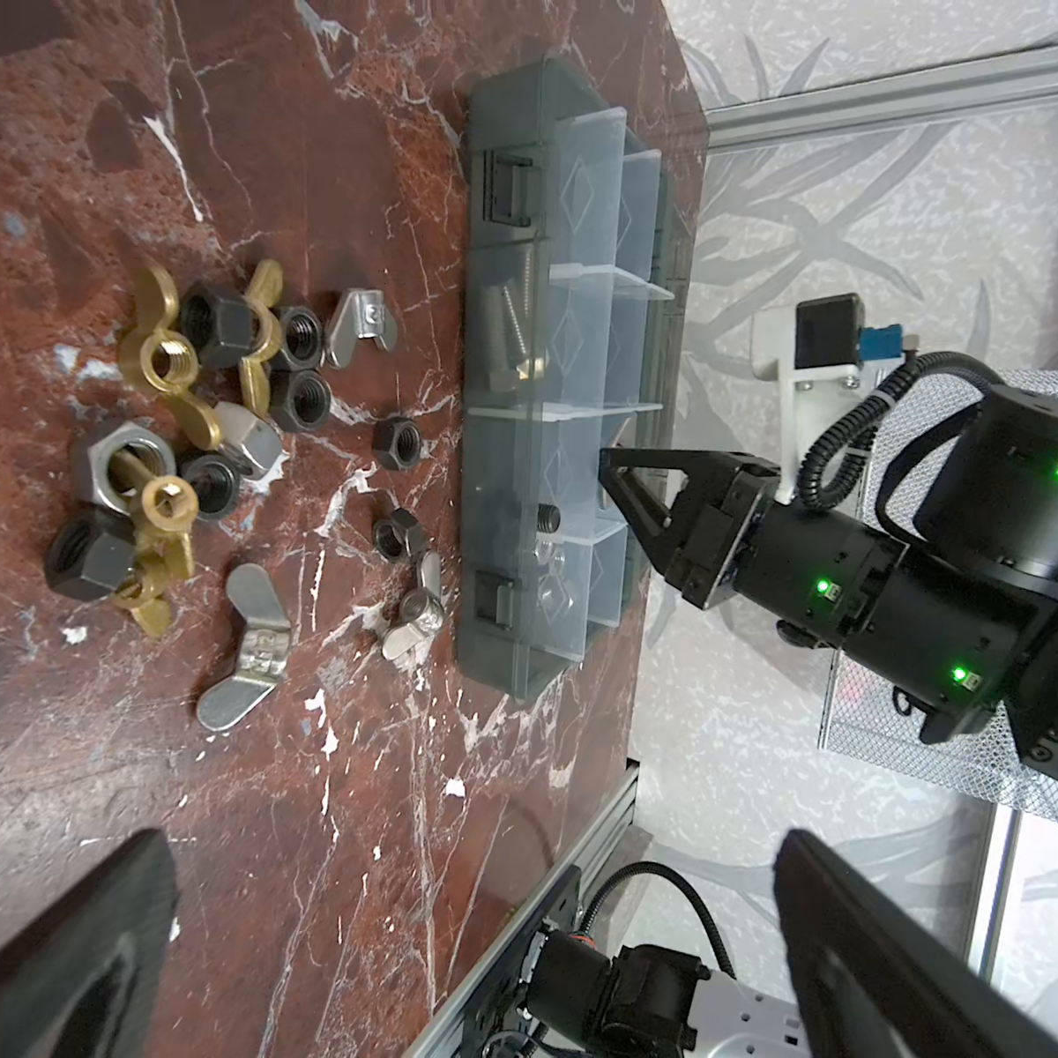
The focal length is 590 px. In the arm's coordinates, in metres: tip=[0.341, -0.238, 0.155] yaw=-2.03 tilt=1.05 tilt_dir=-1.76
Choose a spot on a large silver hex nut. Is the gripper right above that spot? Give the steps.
Large silver hex nut: at (250, 443)
Going straight down, the gripper lands at: (44, 658)
Error right in the image ≈ 0.054 m
Error up in the image ≈ 0.053 m
Image right, in the arm's axes = (cos(yaw), sin(yaw)) = (cos(-2.03), sin(-2.03)) = (-0.443, -0.896)
Image up, in the arm's axes = (-sin(yaw), cos(yaw)) = (0.896, -0.443)
Move = error right · image right + error up · image up = 0.054 · (-0.443, -0.896) + 0.053 · (0.896, -0.443) = (0.024, -0.072) m
Target = tip + move = (0.341, -0.238) + (0.024, -0.072) = (0.365, -0.310) m
Distance to move = √(0.024² + (-0.072)²) = 0.076 m
Lined up (within 0.02 m)? 0.076 ≥ 0.02, so no
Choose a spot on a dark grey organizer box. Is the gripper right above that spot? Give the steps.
Dark grey organizer box: at (580, 236)
Going straight down, the gripper lands at: (44, 658)
Error right in the image ≈ 0.266 m
Error up in the image ≈ 0.141 m
Image right, in the arm's axes = (cos(yaw), sin(yaw)) = (cos(-2.03), sin(-2.03)) = (-0.443, -0.896)
Image up, in the arm's axes = (-sin(yaw), cos(yaw)) = (0.896, -0.443)
Move = error right · image right + error up · image up = 0.266 · (-0.443, -0.896) + 0.141 · (0.896, -0.443) = (0.008, -0.301) m
Target = tip + move = (0.341, -0.238) + (0.008, -0.301) = (0.349, -0.539) m
Distance to move = √(0.008² + (-0.301)²) = 0.301 m
Lined up (within 0.02 m)? 0.301 ≥ 0.02, so no
